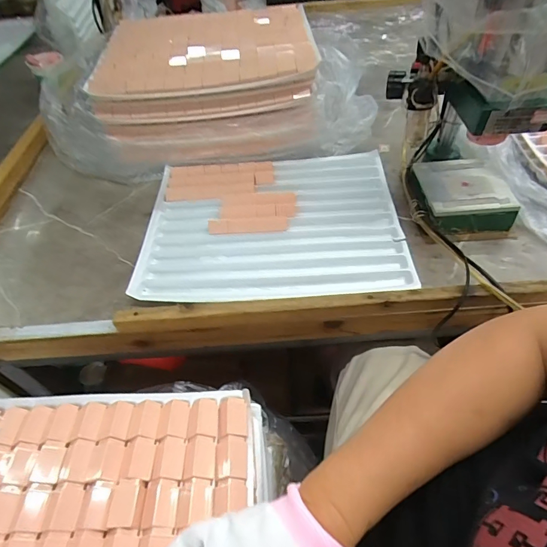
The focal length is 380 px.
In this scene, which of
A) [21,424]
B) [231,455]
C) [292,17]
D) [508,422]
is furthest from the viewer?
[292,17]

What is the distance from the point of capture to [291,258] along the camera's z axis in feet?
1.797

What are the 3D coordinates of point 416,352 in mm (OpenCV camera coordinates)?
(209, 115, 546)

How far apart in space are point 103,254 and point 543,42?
24.25 inches

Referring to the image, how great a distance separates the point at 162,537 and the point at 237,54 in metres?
0.651

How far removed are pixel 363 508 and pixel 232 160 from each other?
1.901 ft

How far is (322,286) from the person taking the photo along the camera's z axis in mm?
513

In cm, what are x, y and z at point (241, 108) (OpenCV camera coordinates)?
(-5.3, -27.5, 62.4)

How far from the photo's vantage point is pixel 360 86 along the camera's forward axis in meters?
0.797

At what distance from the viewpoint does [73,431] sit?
1.240 feet

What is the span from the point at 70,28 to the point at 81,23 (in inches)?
1.19

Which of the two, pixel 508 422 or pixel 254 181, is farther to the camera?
pixel 254 181

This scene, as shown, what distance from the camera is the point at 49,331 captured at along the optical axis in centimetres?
50.3

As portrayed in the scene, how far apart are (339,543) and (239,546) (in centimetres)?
7.1

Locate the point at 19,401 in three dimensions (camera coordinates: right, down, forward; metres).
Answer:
(-0.275, 0.139, 0.406)

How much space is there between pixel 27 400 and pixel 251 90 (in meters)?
0.534

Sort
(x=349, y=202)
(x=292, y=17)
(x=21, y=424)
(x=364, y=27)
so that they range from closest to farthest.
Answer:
(x=21, y=424)
(x=349, y=202)
(x=292, y=17)
(x=364, y=27)

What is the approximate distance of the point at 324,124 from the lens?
2.238 ft

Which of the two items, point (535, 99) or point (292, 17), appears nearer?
point (535, 99)

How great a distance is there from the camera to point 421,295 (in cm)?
47.6

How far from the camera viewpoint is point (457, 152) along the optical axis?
0.632 metres

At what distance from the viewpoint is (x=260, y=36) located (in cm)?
69.8

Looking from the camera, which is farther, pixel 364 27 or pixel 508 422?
pixel 364 27
